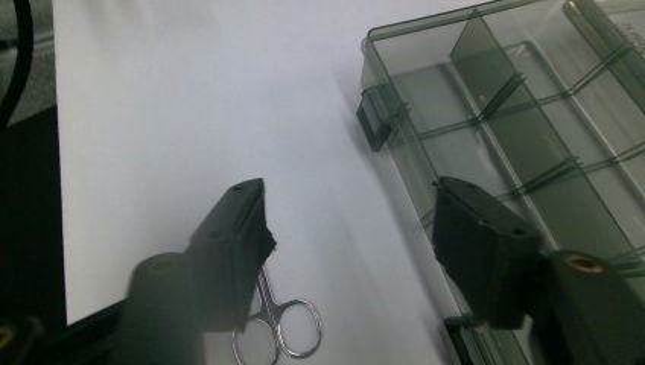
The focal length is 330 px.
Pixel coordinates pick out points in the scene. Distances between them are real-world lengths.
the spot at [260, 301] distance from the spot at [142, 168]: 10 cm
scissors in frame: YES
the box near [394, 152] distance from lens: 18 cm
